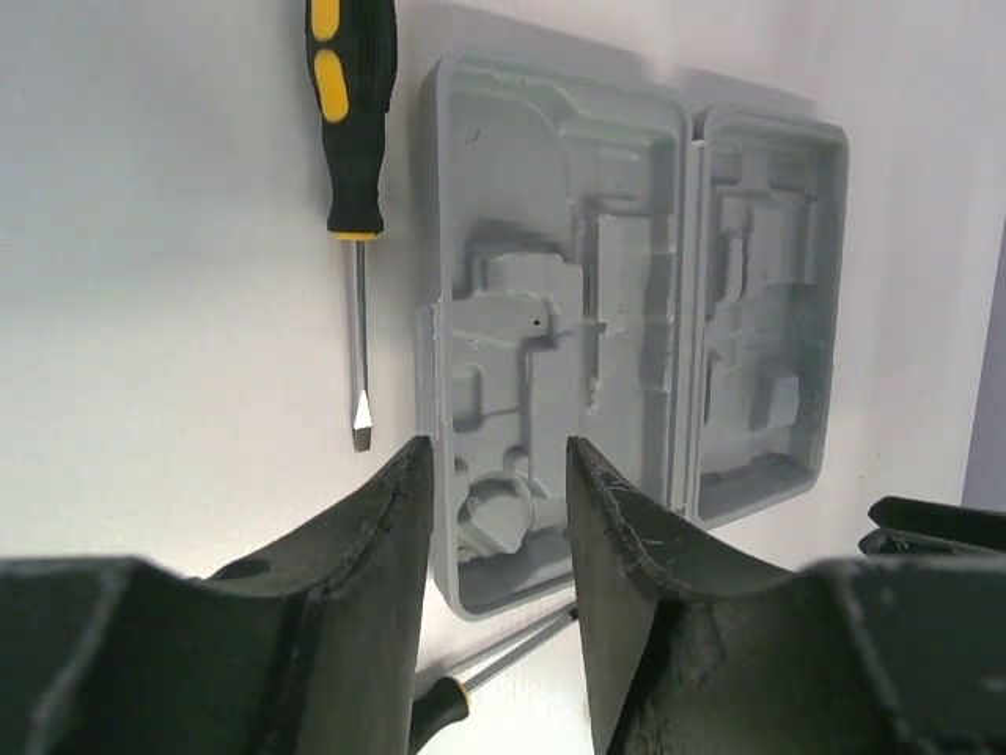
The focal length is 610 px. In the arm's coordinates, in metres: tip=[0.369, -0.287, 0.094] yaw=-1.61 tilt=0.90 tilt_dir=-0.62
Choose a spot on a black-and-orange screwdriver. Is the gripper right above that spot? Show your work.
Black-and-orange screwdriver: pixel (351, 32)
Going straight down, the gripper lands at: (368, 402)
Gap right in the picture ~ -0.010 m
Gap up in the picture ~ 0.112 m
Picture right, in the arm's axes = (cos(yaw), sin(yaw)) = (cos(-1.61), sin(-1.61)) = (-0.039, -0.999)
Picture up, in the arm's axes = (-sin(yaw), cos(yaw)) = (0.999, -0.039)
Move = gap right * picture right + gap up * picture up = -0.010 * (-0.039, -0.999) + 0.112 * (0.999, -0.039) = (0.112, 0.006) m
Goal = tip + move = (0.369, -0.287) + (0.112, 0.006) = (0.481, -0.281) m
Length of the move = sqrt(0.112**2 + 0.006**2) = 0.112 m
Lined up (within 0.02 m)? 0.112 >= 0.02, so no
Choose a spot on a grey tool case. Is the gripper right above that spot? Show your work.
Grey tool case: pixel (634, 255)
Going straight down, the gripper lands at: (368, 402)
Gap right in the picture ~ 0.120 m
Gap up in the picture ~ 0.052 m
Picture right, in the arm's axes = (cos(yaw), sin(yaw)) = (cos(-1.61), sin(-1.61)) = (-0.039, -0.999)
Picture up, in the arm's axes = (-sin(yaw), cos(yaw)) = (0.999, -0.039)
Move = gap right * picture right + gap up * picture up = 0.120 * (-0.039, -0.999) + 0.052 * (0.999, -0.039) = (0.047, -0.122) m
Goal = tip + move = (0.369, -0.287) + (0.047, -0.122) = (0.416, -0.409) m
Length of the move = sqrt(0.047**2 + (-0.122)**2) = 0.131 m
Lined up (within 0.02 m)? 0.131 >= 0.02, so no
